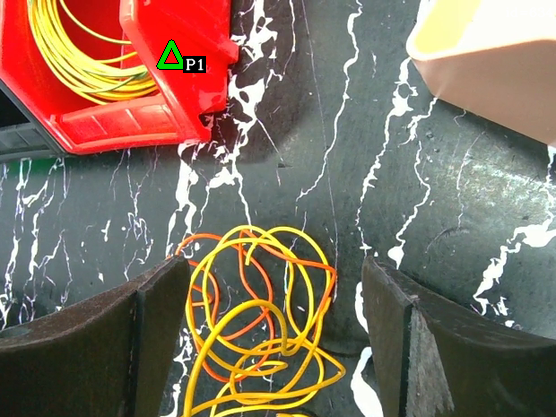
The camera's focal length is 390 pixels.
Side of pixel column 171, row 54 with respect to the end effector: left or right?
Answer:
Left
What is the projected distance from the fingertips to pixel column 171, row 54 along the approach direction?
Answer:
9.7 cm
